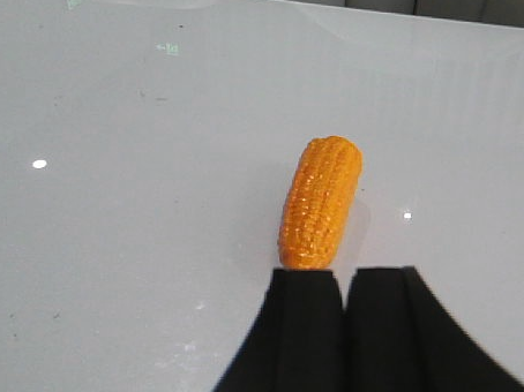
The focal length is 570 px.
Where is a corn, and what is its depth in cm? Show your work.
Pixel: (330, 165)
Edges: (288, 194), (348, 212)
Size in the image = sqrt((348 - 288)^2 + (212 - 194)^2) = 63 px
True size: about 4.1 cm
Distance from the camera = focal length * true size / size in the image = 570 * 4.1 / 63 = 37.1 cm
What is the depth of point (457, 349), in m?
0.083
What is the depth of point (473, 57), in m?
0.733
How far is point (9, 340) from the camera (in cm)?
29.9
